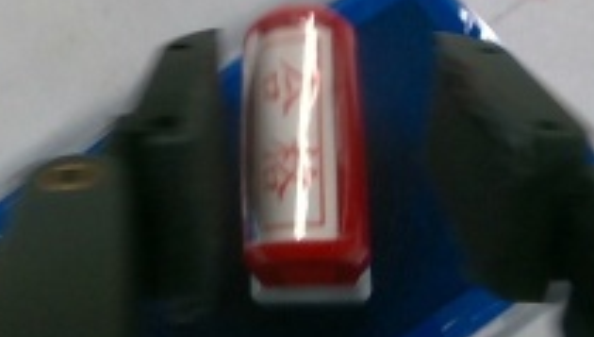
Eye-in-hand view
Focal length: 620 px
distance from camera to the surface at (547, 58), in millimeters?
=> 165 mm
distance from camera to the surface at (589, 7), in millimeters?
=> 168 mm
distance from camera to the surface at (196, 143), in millimeters?
=> 81 mm
distance from camera to the surface at (456, 293), in millimeters?
=> 132 mm
distance from camera to the surface at (318, 49), in millimeters?
=> 105 mm
distance from camera to the surface at (148, 151), in millimeters?
=> 80 mm
